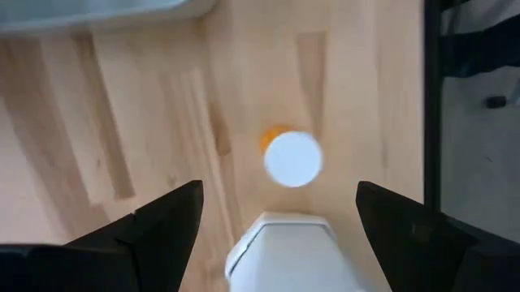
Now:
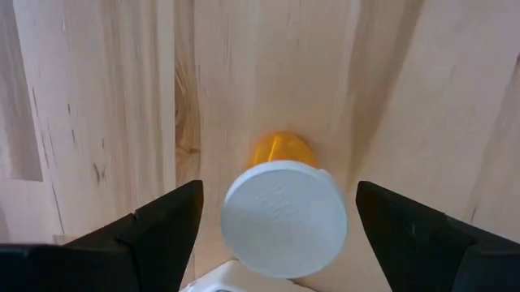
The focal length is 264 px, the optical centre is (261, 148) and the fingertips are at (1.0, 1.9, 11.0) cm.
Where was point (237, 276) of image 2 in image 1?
[270, 215]
